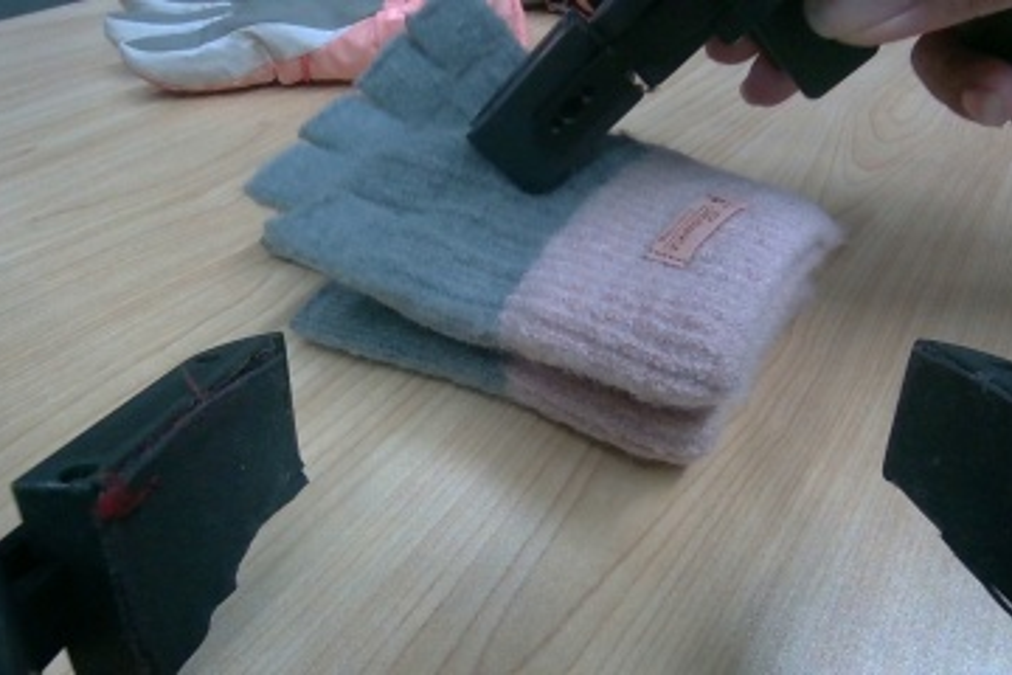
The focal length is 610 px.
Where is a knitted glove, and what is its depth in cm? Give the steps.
Position in the image: (347, 322)
Endpoints: (299, 312), (715, 441)
Size in the image = sqrt((715 - 299)^2 + (441 - 312)^2) = 436 px
True size ≈ 11.5 cm
Depth = focal length * true size / size in the image = 610 * 11.5 / 436 = 16.1 cm
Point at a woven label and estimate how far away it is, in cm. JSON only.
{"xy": [698, 223], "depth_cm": 14.1}
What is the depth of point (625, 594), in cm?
12.1
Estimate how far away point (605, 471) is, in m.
0.141
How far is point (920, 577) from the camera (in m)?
0.123
